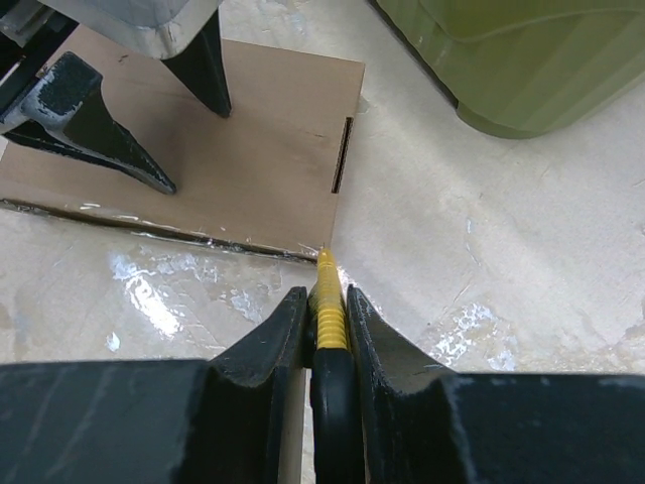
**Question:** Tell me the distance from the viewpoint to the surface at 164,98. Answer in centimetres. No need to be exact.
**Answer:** About 24 cm.

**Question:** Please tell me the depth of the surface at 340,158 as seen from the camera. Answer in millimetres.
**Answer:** Estimated at 236 mm.

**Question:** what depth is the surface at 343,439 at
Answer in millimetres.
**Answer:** Around 84 mm.

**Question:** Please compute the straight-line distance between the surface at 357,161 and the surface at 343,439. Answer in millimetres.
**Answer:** Around 210 mm.

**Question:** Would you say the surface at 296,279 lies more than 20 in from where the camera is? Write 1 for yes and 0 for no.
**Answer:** 0

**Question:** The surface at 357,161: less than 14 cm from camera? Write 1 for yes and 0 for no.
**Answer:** 0

